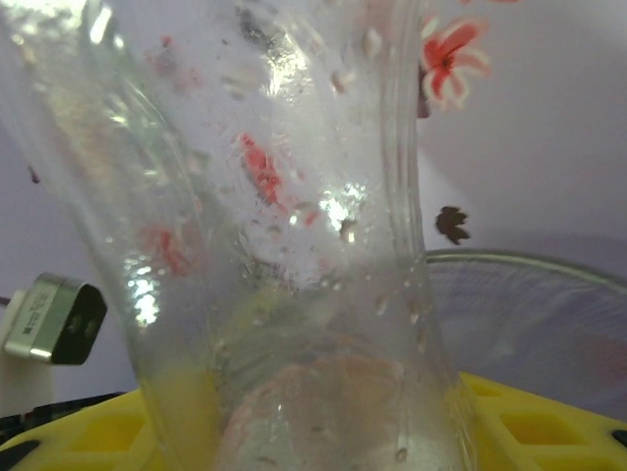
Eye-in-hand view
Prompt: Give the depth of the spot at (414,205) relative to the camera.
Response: 35.0 centimeters.

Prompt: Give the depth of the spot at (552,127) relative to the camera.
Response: 22.8 centimeters.

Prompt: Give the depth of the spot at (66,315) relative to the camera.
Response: 19.4 centimeters.

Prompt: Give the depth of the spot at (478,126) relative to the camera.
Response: 26.0 centimeters.

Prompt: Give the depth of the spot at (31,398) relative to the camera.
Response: 19.6 centimeters.

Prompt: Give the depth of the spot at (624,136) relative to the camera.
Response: 20.4 centimeters.

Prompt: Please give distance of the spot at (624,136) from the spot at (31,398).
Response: 33.2 centimeters.

